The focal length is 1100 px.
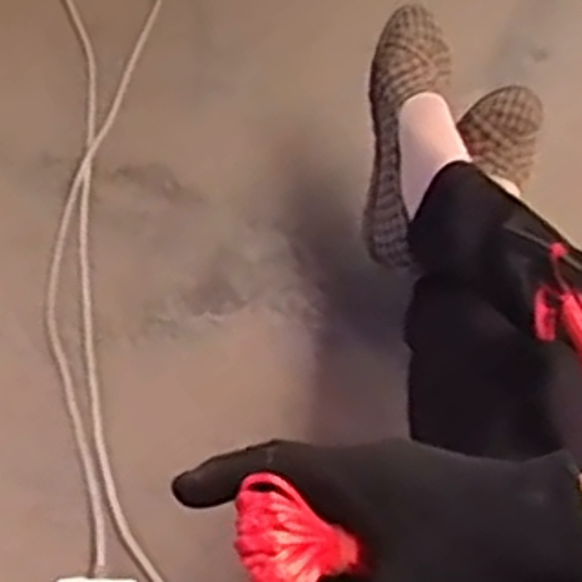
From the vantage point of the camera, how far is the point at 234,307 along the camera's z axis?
3.544 ft

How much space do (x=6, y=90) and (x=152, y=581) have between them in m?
0.59

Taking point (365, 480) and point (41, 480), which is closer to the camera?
point (365, 480)

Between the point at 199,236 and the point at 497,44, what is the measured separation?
1.373 ft

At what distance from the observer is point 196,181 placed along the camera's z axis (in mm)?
1133

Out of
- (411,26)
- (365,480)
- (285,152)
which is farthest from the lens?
(285,152)

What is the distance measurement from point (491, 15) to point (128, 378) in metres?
0.58

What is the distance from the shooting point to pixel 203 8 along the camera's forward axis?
124.5 centimetres

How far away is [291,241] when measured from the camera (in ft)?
3.60

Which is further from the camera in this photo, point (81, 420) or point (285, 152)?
point (285, 152)

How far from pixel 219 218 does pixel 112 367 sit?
0.619 feet

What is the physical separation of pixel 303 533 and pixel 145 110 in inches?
33.71

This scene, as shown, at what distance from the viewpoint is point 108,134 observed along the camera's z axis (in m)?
1.20

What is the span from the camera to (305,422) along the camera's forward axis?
3.426 ft

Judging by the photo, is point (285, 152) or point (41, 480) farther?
point (285, 152)

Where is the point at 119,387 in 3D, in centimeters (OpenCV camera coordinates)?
(-16.1, 9.1, 103.0)

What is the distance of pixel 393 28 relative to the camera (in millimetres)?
986

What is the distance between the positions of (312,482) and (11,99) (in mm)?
902

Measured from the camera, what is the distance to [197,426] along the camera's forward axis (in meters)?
1.02

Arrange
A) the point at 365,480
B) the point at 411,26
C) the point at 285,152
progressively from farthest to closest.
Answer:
the point at 285,152 > the point at 411,26 > the point at 365,480

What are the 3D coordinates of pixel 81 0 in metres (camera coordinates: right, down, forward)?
(-0.243, -0.335, 1.285)

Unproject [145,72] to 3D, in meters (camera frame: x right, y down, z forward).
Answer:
(-0.161, -0.241, 1.222)

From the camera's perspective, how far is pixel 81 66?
1236mm
